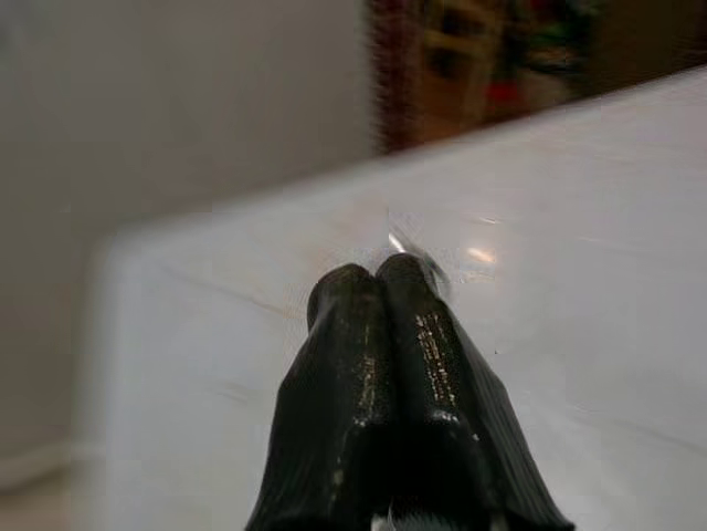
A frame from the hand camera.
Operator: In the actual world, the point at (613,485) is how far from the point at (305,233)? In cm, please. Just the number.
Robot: 19.3
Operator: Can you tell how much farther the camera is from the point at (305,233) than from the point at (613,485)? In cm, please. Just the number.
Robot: 13.0
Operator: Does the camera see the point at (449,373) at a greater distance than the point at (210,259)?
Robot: no
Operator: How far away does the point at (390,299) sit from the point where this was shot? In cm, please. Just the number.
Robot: 7.9
